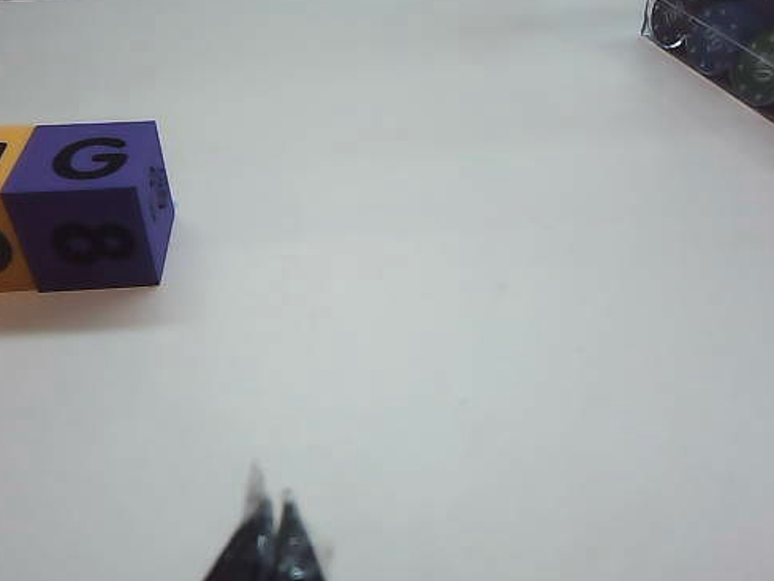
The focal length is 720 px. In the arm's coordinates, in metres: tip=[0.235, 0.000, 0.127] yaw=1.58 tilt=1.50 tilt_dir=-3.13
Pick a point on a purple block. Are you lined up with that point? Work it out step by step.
Purple block: pixel (87, 190)
Spot straight below the gripper: below the image
Gap right in the image ≈ -0.091 m
Gap up in the image ≈ 0.173 m
Image right, in the arm's axes = (cos(yaw), sin(yaw)) = (cos(1.58), sin(1.58)) = (-0.009, 1.000)
Image up, in the arm's axes = (-sin(yaw), cos(yaw)) = (-1.000, -0.009)
Move = gap right · image right + gap up · image up = -0.091 · (-0.009, 1.000) + 0.173 · (-1.000, -0.009) = (-0.172, -0.093) m
Target = tip + move = (0.235, 0.000) + (-0.172, -0.093) = (0.063, -0.093) m
Length of the move = √((-0.172)² + (-0.093)²) = 0.196 m
Lined up (within 0.02 m)? 0.196 ≥ 0.02, so no
